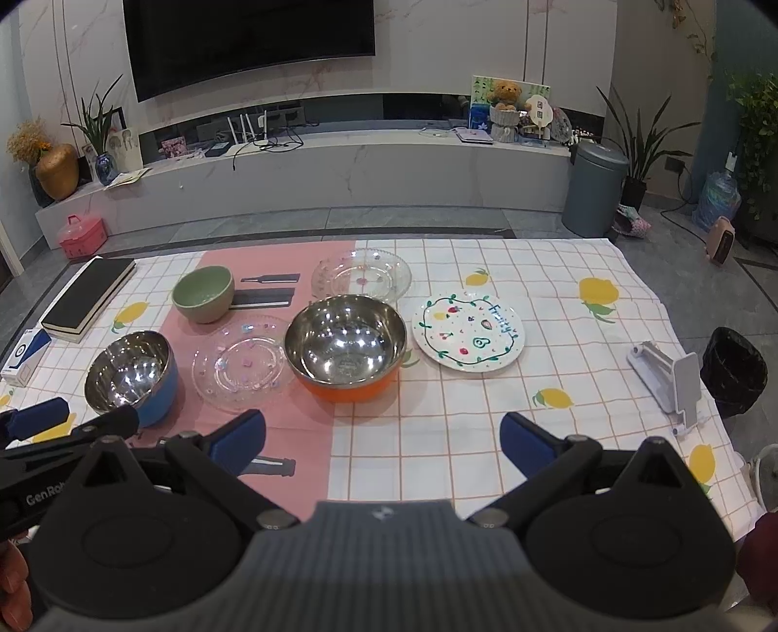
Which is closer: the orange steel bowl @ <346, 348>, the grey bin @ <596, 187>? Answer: The orange steel bowl
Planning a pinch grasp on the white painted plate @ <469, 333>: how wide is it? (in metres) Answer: Around 0.148 metres
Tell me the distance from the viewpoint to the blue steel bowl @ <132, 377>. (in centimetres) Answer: Around 37.5 centimetres
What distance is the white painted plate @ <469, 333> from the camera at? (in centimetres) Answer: Around 46.5 centimetres
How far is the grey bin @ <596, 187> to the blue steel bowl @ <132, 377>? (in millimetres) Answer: Around 1624 millimetres
